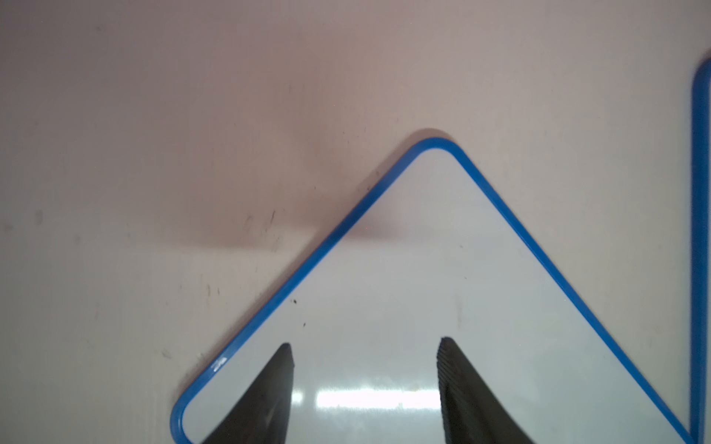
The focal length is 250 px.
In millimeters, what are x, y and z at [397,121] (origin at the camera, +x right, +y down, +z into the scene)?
(23, -51, 138)

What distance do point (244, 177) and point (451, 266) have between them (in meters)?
0.126

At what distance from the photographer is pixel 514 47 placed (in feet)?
0.472

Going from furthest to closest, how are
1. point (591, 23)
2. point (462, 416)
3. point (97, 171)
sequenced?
point (591, 23) > point (97, 171) > point (462, 416)

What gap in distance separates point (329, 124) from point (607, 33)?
0.585ft

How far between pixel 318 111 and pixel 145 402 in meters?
0.172

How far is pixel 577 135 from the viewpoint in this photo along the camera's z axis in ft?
0.503

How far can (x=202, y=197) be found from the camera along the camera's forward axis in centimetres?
12.8

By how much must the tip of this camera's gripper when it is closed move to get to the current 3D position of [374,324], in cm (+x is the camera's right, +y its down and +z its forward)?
(1.0, 0.8, 5.0)

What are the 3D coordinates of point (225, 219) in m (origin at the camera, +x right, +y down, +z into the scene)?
(-0.069, 0.001, 0.130)

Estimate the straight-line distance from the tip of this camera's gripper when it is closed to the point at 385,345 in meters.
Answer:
0.058

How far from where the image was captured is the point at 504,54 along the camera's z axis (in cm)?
14.4

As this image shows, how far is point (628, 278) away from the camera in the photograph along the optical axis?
166mm

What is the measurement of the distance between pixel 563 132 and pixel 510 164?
0.039 metres

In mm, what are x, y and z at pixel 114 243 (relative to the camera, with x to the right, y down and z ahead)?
(-122, 12, 124)

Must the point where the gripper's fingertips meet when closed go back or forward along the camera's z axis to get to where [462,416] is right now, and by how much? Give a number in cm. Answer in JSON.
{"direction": "back", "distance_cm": 2.1}

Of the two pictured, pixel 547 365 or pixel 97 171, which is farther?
pixel 547 365

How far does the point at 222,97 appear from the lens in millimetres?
126

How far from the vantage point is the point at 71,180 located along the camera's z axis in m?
0.119

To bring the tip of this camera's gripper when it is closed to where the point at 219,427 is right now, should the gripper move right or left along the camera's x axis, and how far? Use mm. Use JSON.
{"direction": "left", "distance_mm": 34}

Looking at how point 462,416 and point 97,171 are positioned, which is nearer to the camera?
point 462,416

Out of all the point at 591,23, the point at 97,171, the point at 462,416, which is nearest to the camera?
the point at 462,416

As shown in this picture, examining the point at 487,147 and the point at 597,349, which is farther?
the point at 597,349

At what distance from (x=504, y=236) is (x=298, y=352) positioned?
0.451 feet

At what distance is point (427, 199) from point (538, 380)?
0.137 meters

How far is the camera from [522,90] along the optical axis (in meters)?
0.146

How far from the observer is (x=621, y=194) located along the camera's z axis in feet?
0.527
